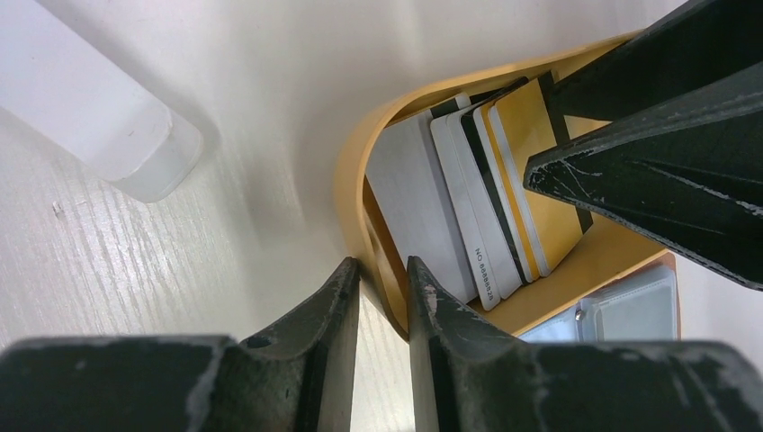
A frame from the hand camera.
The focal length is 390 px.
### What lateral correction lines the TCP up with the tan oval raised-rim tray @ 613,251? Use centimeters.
Close to 11.4cm right.

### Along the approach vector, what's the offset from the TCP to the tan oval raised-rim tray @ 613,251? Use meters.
0.028m more.

